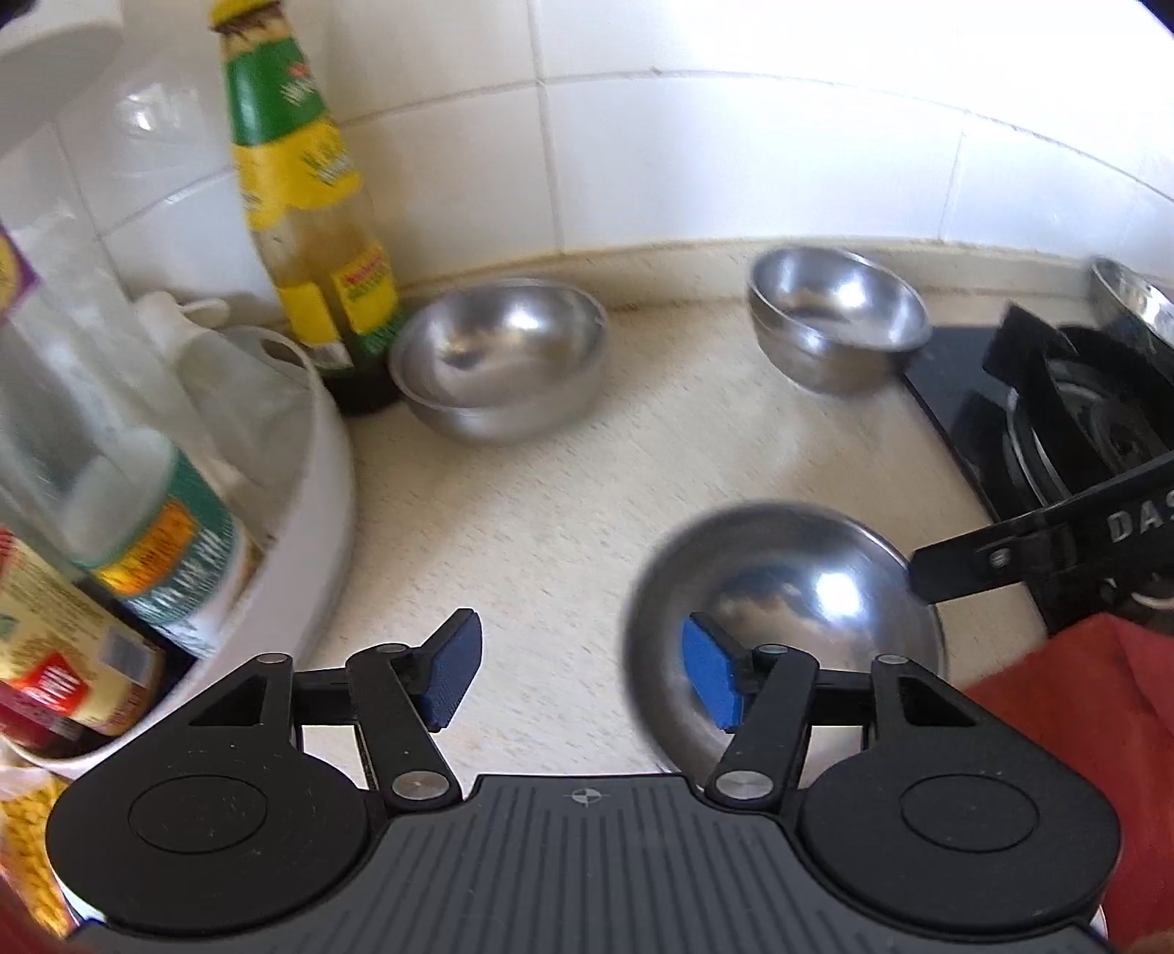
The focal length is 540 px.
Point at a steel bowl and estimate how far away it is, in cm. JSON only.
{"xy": [499, 362], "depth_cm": 30.7}
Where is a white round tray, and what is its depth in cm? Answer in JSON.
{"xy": [283, 610], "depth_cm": 20.8}
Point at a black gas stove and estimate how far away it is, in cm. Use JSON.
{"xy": [1049, 419], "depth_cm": 22.4}
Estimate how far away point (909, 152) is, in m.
0.29
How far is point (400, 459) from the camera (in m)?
0.30
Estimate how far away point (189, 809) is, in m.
0.04
